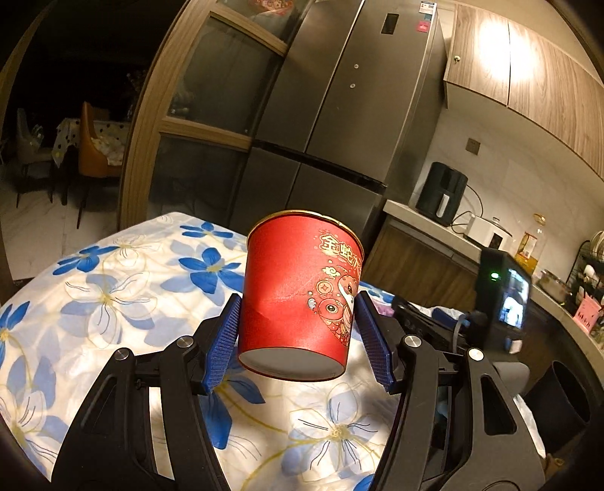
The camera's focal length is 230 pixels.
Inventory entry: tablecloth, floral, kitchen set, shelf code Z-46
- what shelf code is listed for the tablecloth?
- The tablecloth's shelf code is Z-46.
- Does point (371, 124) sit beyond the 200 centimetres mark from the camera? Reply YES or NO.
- NO
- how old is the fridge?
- Can't tell from the photo.
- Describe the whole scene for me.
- A wide-angle view of a kitchen, with a gripper's two jaws around a red cup over a table with a blue and white floral cloth. Behind it are a large grey fridge, a counter with appliances, and wood-look wall cabinets. On the left, a glass-paned door frame opens toward a darker room with chairs and a table.
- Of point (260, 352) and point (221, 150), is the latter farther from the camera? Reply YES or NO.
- YES
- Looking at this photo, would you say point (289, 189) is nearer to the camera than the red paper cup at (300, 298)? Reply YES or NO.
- NO
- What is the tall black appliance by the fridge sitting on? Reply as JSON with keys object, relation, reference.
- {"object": "tall black appliance", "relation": "on", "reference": "kitchen counter"}
